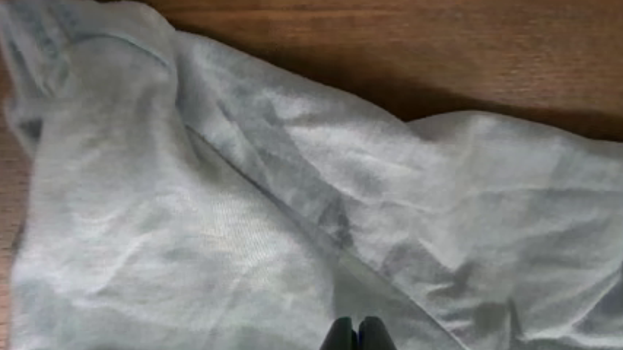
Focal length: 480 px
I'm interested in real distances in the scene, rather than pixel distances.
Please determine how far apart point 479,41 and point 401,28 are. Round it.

2 cm

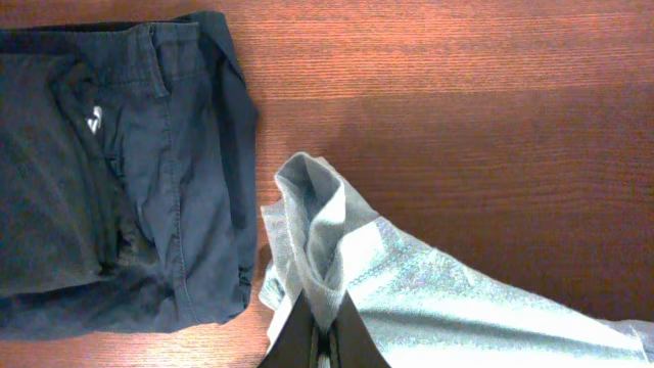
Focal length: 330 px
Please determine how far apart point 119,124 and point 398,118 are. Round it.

22 cm

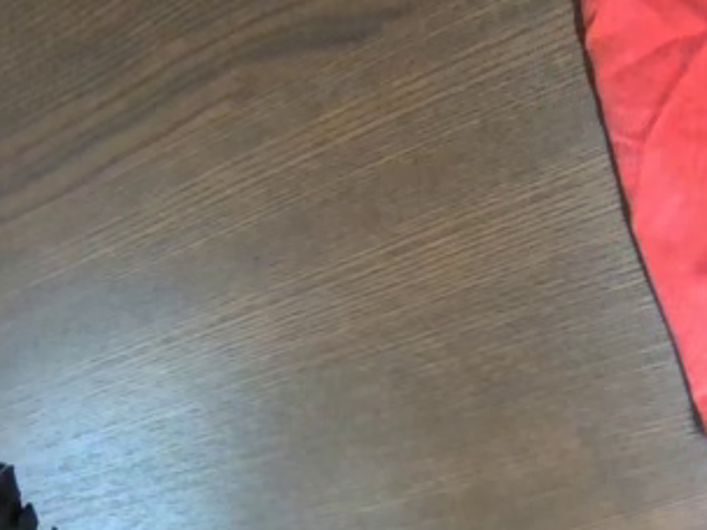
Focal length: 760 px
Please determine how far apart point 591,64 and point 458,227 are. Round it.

7 cm

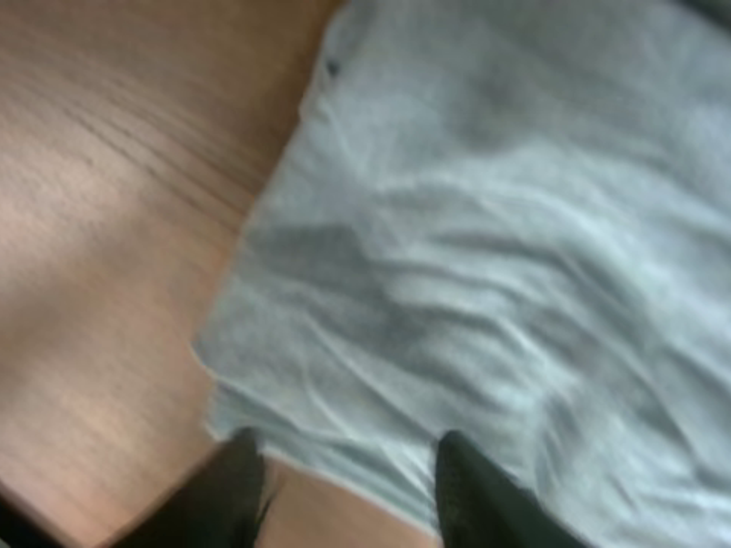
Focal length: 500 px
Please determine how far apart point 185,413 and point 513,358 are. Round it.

18 cm

